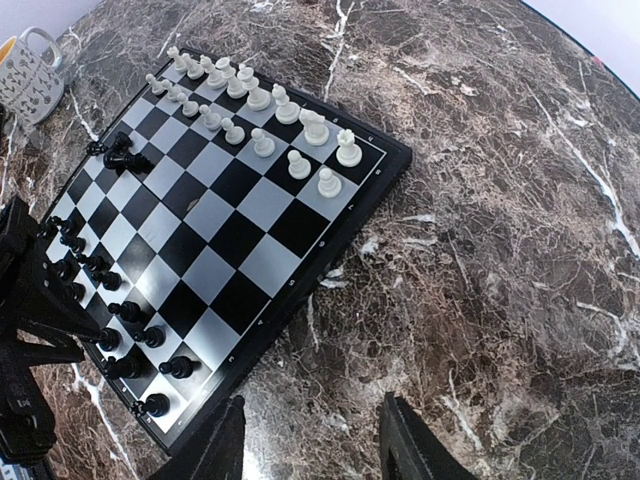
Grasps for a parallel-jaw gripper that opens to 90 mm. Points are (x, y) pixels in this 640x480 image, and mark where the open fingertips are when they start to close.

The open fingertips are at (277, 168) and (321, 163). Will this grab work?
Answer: Yes

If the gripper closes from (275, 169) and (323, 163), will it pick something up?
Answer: Yes

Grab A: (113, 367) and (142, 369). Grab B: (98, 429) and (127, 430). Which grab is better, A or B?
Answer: A

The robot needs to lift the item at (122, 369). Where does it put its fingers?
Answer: [[128, 392], [129, 342]]

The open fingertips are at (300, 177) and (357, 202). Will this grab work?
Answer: Yes

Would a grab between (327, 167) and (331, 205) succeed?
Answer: Yes

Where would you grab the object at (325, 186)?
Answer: [[312, 177], [348, 196]]

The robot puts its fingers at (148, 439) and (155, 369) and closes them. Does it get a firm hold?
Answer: Yes

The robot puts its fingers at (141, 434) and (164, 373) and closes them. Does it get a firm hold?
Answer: Yes

